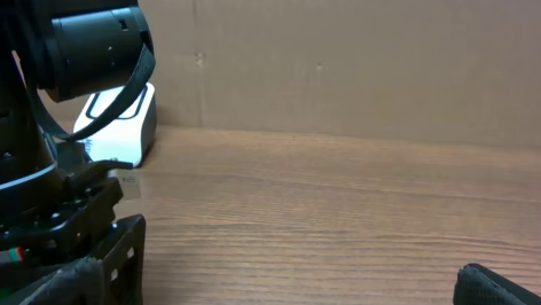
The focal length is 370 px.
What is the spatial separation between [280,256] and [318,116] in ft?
1.014

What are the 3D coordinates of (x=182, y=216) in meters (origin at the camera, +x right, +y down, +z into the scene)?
(-0.098, 0.071, 0.421)

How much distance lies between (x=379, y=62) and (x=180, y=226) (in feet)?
1.251

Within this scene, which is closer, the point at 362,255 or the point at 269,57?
the point at 362,255

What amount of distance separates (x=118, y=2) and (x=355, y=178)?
0.377 metres

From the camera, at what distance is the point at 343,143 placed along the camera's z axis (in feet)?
1.978

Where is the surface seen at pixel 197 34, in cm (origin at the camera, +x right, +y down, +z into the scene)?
(-11.4, -18.4, 58.1)

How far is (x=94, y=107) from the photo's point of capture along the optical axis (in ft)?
1.695

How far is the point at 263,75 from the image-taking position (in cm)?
59.9

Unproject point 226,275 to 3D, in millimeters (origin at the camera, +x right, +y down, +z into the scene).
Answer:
(-40, 112, 343)

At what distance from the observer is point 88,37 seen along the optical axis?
0.651 feet

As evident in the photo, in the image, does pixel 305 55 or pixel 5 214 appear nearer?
pixel 5 214

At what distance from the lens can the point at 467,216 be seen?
0.433m

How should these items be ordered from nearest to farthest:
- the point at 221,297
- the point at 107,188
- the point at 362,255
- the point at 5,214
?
the point at 5,214
the point at 107,188
the point at 221,297
the point at 362,255

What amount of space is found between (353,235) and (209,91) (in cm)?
35.1

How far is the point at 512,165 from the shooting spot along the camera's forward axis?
1.798ft

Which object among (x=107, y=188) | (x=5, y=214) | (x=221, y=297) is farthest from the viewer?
(x=221, y=297)

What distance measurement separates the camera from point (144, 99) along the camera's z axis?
1.751 ft

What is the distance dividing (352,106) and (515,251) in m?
0.312

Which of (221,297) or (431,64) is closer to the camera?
(221,297)

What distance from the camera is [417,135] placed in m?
0.616

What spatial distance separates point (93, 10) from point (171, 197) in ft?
0.933

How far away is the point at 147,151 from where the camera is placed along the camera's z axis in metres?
0.561
